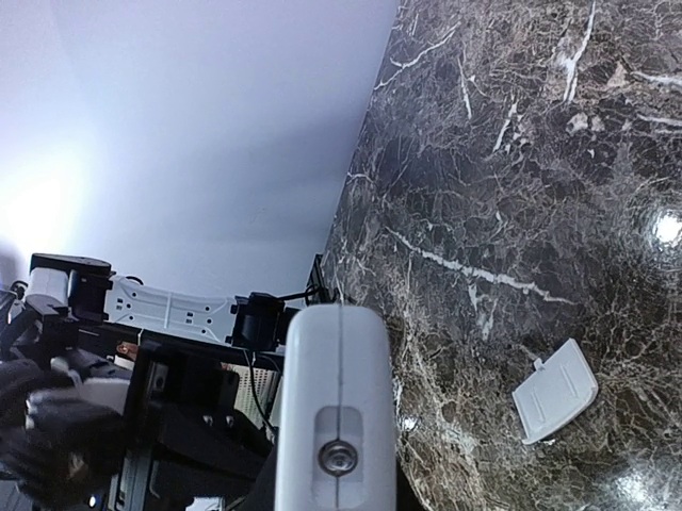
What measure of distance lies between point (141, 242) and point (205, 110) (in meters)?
0.305

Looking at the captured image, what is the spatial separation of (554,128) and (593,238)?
7.6 cm

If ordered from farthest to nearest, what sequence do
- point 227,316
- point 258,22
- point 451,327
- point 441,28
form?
point 258,22 > point 227,316 > point 441,28 > point 451,327

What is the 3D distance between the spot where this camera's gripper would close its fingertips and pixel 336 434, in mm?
54

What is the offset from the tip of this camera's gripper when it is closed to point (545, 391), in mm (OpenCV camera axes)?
(107, 15, 59)

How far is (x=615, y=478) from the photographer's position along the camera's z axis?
9.9 centimetres

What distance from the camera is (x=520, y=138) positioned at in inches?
8.29

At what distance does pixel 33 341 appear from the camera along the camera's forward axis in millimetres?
197

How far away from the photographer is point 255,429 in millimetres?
187

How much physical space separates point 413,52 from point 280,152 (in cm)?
31.7

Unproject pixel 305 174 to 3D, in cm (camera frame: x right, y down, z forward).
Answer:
(-4.9, -15.6, 68.0)

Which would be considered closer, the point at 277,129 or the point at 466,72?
the point at 466,72

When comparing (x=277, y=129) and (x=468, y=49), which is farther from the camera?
(x=277, y=129)

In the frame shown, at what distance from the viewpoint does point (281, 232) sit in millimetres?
726

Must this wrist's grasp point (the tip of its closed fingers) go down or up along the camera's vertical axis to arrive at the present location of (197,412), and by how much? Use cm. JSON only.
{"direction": "down", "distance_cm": 2.5}

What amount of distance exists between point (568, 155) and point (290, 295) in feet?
2.101

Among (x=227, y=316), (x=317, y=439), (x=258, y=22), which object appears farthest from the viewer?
(x=258, y=22)

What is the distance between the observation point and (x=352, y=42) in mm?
583

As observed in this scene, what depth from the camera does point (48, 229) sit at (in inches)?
25.65

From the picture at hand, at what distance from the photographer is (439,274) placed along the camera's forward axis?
0.286m

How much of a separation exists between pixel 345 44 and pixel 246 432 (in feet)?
2.070

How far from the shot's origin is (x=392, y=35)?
54.5cm

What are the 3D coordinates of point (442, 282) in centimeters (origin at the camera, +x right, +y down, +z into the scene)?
(8.8, 2.1, 27.7)

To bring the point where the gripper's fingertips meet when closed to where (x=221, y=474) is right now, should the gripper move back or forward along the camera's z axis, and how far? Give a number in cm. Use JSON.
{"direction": "forward", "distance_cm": 4.5}

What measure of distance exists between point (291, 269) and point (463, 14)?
58.0 cm

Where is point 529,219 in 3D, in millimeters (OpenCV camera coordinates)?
(118, -22, 195)

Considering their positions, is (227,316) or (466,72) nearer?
(466,72)
